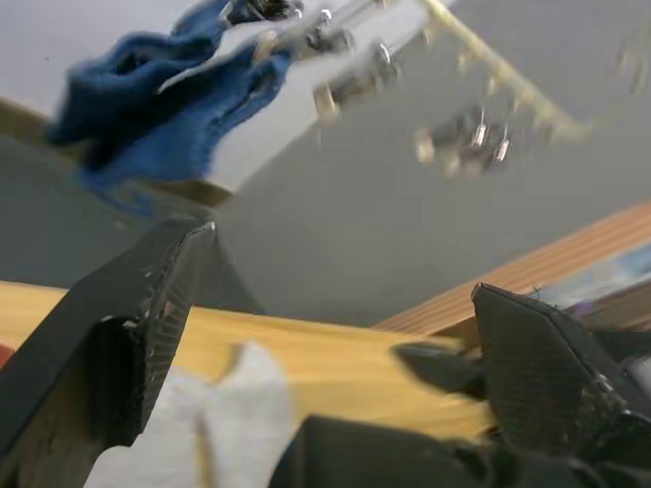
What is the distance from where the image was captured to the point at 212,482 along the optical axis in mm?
265

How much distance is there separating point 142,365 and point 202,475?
24.5 centimetres

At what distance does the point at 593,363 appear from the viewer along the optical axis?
0.228 ft

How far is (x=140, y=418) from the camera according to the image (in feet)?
0.225

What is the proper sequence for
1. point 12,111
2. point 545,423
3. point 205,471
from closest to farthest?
point 545,423 → point 205,471 → point 12,111

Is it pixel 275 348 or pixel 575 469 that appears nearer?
pixel 575 469

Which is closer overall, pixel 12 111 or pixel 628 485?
pixel 628 485

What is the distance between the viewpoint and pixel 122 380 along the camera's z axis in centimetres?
6.5

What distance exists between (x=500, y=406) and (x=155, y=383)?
0.070 metres

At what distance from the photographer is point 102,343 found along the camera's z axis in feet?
0.200

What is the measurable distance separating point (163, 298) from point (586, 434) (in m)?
0.072

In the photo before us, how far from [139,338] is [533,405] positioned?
7.2 cm

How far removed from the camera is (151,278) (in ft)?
0.223

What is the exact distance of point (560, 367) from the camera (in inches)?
2.92

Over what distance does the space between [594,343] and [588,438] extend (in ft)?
0.058

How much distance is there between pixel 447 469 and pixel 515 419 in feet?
0.130

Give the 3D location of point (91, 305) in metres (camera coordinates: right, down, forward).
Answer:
(-0.036, 0.009, 0.063)

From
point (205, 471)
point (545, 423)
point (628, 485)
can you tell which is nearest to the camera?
point (628, 485)

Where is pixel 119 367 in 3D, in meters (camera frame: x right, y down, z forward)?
(-0.032, 0.019, 0.064)

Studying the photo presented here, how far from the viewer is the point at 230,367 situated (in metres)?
0.327

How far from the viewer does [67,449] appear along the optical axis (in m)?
0.061

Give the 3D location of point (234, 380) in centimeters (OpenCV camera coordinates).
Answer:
(-7.0, 10.6, 32.2)

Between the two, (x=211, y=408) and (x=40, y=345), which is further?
(x=211, y=408)
